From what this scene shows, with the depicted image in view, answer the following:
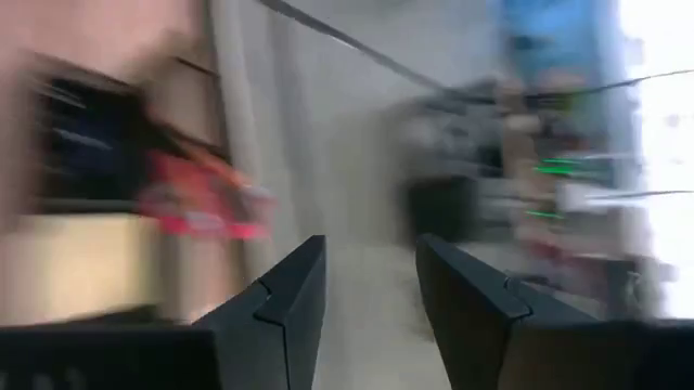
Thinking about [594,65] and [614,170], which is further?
[594,65]

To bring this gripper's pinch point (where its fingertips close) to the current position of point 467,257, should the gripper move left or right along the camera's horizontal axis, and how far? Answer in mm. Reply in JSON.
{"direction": "right", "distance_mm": 20}

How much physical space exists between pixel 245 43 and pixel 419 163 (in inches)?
68.89

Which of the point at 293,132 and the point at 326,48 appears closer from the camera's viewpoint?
the point at 293,132

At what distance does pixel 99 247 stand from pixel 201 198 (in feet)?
0.411

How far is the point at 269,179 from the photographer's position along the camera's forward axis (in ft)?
5.390

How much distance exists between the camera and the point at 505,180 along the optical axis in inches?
108.20

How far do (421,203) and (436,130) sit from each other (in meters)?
0.671

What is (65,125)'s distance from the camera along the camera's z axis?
0.922 ft

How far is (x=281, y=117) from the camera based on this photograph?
5.830 feet

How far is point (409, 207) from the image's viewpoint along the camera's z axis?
2680 millimetres

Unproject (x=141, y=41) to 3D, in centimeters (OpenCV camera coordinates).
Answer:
(-20.1, -15.1, 34.5)

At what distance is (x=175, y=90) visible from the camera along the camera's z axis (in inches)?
14.54

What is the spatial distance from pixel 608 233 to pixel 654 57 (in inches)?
56.32

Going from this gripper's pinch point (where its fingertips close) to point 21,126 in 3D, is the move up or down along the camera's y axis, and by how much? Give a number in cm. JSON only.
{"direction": "up", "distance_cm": 6.9}

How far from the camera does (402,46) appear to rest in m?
3.241

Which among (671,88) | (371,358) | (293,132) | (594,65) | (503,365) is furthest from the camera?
(594,65)

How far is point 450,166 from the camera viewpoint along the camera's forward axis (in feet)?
9.326

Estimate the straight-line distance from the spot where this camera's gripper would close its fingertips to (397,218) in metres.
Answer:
2.647

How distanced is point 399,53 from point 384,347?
243.0cm

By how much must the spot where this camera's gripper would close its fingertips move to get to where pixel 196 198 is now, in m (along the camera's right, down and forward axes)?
(-0.112, -0.015, 0.131)

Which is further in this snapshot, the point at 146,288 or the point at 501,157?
the point at 501,157

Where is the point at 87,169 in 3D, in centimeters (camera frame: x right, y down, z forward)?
(-21.3, -2.0, 28.8)

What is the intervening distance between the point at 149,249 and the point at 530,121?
9.570 feet

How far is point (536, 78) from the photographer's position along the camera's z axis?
10.534 feet

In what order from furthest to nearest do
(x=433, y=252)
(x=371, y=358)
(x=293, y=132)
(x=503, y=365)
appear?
(x=371, y=358), (x=293, y=132), (x=433, y=252), (x=503, y=365)

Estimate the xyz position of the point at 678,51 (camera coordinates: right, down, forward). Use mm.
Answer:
(2514, -1072, 2629)
